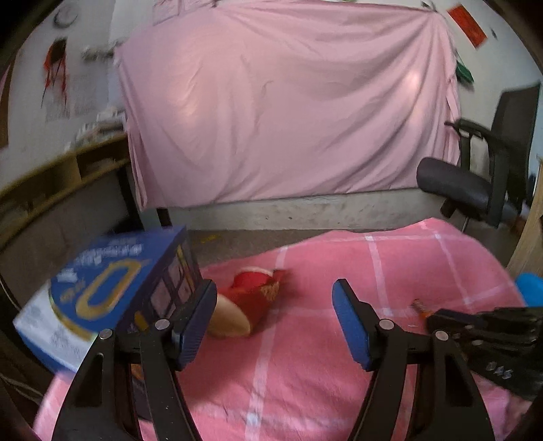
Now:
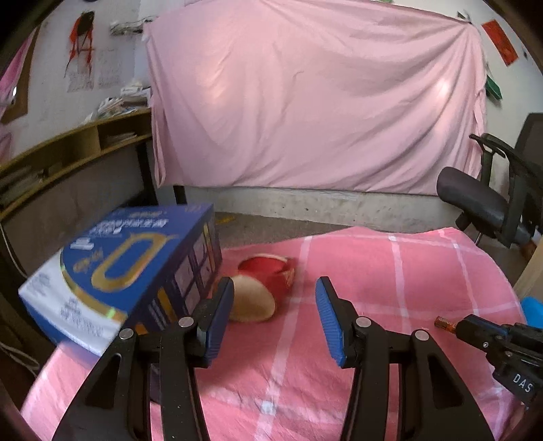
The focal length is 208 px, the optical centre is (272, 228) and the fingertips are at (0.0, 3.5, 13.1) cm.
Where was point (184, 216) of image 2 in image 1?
[158, 240]
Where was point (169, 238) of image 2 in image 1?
[144, 264]
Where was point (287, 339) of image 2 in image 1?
[266, 352]
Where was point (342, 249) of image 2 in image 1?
[319, 256]
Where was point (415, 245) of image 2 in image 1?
[394, 242]
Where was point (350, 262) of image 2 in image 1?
[326, 268]
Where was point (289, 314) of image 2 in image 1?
[269, 327]
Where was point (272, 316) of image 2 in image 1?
[251, 330]
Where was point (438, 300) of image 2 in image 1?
[423, 294]
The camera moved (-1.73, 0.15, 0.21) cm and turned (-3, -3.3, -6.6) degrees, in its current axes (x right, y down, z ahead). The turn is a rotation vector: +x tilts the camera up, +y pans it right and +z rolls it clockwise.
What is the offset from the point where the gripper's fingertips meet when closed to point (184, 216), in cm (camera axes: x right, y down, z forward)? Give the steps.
In image 1: (158, 240)
Lens distortion: too large to triangulate
Estimated depth ≈ 17.8 cm
Right of the camera ≈ -8.0 cm
Down from the camera ≈ -1.1 cm
Offset = (right, down, depth) - fingertips = (-8.0, -1.1, 17.8) - (0.0, 3.5, 13.1) = (-8.0, -4.6, 4.7) cm
Between the fingers? no
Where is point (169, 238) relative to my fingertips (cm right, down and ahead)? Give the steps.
In image 1: (144, 264)
Lens distortion: too large to triangulate
Estimated depth ≈ 14.2 cm
Right of the camera ≈ -7.7 cm
Down from the camera ≈ 0.7 cm
Offset = (right, down, depth) - fingertips = (-7.7, 0.7, 14.2) - (0.0, 3.5, 13.1) = (-7.7, -2.8, 1.1) cm
Between the fingers? no
